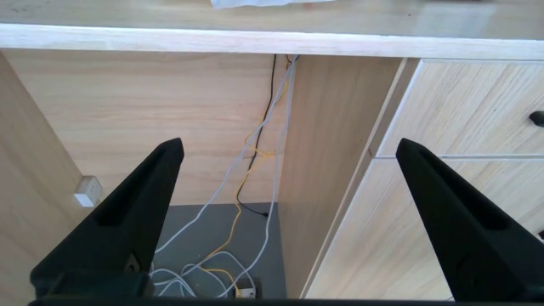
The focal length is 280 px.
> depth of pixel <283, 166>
approximately 98.4 cm
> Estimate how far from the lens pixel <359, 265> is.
approximately 56.2 cm
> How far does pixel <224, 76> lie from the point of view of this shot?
approximately 74.6 cm
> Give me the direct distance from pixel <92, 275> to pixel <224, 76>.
approximately 73.2 cm
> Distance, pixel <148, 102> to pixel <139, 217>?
approximately 79.0 cm
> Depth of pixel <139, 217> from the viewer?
approximately 8.5 cm
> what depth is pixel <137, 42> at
approximately 21.8 cm
